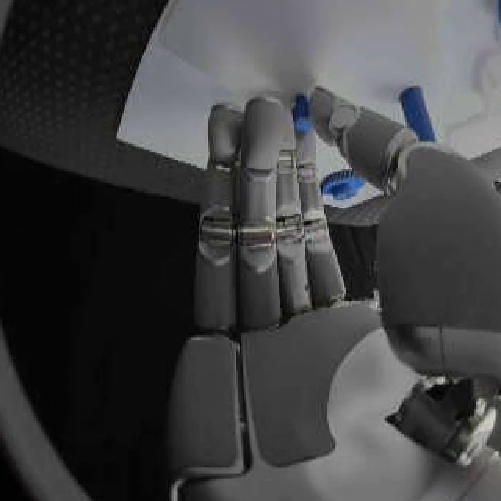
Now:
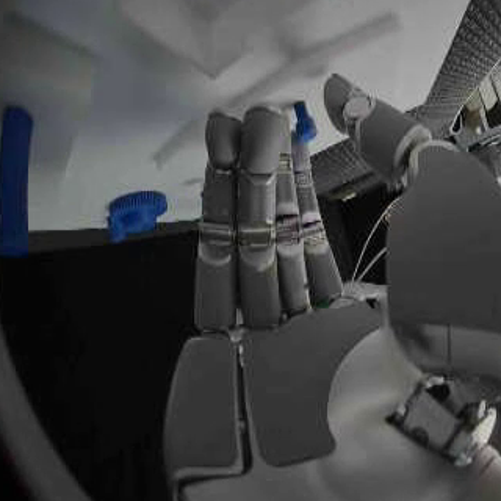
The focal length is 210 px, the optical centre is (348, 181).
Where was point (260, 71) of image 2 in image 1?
[476, 113]
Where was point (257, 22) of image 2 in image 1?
[494, 96]
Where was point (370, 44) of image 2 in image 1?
out of view
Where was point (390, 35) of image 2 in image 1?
out of view
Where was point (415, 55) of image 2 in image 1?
out of view
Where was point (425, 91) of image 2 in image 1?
out of view
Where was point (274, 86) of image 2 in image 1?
[477, 121]
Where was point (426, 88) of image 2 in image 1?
out of view
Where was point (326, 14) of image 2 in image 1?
out of view
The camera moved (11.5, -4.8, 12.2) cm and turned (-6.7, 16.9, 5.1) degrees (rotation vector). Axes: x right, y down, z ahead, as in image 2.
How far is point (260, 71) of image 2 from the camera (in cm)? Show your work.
In image 1: (476, 113)
Lens distortion: too large to triangulate
Estimated depth ≈ 9.7 cm
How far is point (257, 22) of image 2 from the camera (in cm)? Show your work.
In image 1: (494, 96)
Lens distortion: too large to triangulate
Estimated depth ≈ 6.8 cm
